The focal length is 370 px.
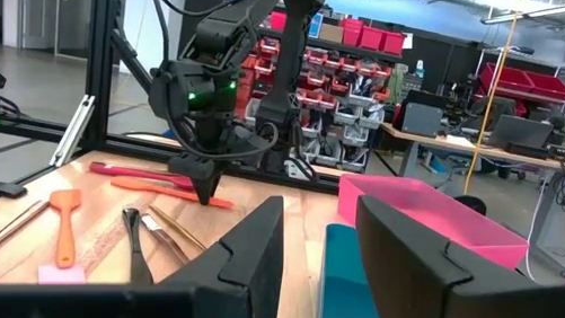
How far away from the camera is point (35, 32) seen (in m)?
4.825

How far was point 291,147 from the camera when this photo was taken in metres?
0.736

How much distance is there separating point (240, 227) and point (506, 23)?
5.537 metres

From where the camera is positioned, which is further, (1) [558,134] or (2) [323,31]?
(1) [558,134]

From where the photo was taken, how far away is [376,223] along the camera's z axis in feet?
0.291

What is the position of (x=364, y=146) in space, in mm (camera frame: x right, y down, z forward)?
(522, -83, 2310)

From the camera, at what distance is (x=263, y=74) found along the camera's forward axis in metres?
2.438

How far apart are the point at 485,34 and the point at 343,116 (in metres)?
3.460

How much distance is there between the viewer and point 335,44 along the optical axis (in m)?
2.222

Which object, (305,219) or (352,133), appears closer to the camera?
(305,219)

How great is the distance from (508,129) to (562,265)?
1.095m

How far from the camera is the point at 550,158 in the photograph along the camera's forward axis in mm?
2370

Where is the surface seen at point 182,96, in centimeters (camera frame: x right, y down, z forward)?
(-12.7, -8.0, 46.1)

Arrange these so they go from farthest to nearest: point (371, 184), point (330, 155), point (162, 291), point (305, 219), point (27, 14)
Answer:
point (27, 14) → point (330, 155) → point (371, 184) → point (305, 219) → point (162, 291)

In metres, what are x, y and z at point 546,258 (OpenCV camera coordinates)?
(1.897, 0.717, 2.612)

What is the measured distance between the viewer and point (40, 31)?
4838 mm

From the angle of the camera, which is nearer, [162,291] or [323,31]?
[162,291]

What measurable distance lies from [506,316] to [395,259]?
0.033 meters

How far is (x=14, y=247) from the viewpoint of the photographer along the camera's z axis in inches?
15.59

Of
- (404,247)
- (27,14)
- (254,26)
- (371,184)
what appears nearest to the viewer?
(404,247)

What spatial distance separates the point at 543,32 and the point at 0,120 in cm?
567.2

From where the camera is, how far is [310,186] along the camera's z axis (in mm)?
737

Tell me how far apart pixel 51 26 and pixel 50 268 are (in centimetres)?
567.9
